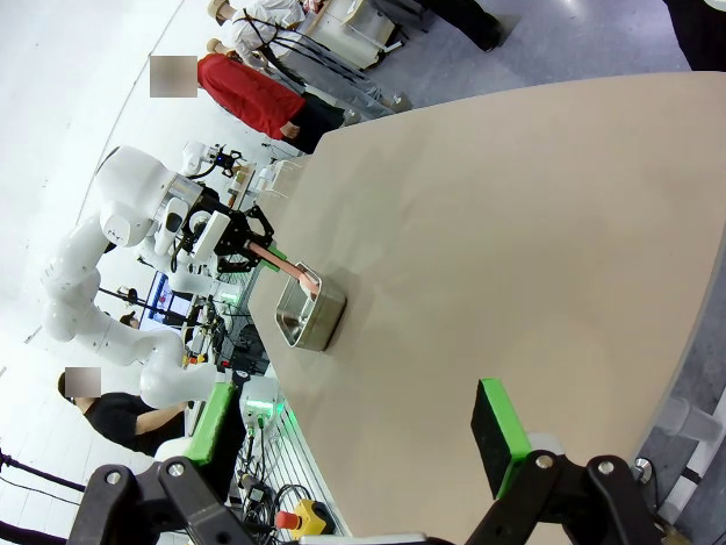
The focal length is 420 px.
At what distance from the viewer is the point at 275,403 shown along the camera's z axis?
114.6 cm

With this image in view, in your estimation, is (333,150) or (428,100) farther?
(428,100)

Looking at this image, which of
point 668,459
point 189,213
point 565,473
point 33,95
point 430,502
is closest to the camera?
point 565,473

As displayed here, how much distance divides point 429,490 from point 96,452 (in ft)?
12.47

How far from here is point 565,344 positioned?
323 mm

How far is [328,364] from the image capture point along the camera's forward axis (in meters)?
0.67

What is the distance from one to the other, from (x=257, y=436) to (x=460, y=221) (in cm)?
94.1

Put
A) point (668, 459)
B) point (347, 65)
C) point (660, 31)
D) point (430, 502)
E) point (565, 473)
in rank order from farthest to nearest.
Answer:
point (347, 65)
point (660, 31)
point (668, 459)
point (430, 502)
point (565, 473)

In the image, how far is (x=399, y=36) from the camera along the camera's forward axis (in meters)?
3.93

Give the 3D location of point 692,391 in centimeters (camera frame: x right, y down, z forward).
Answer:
(82.9, 29.3, 79.8)

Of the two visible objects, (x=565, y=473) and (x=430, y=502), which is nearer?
(x=565, y=473)

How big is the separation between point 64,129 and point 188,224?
4.49 m

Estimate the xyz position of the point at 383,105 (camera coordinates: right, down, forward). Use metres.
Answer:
(0.164, -1.322, 3.159)

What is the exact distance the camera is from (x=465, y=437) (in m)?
0.38

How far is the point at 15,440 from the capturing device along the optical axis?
8.027ft

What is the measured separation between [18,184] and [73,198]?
2.562 feet

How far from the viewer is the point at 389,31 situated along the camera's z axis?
3963 mm

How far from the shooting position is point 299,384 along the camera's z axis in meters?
0.74

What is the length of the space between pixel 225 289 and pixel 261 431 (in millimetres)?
1198

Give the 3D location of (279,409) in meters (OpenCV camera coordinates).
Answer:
(-0.236, 0.385, 1.131)

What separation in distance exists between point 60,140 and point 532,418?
5.01m

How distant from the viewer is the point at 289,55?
2755mm
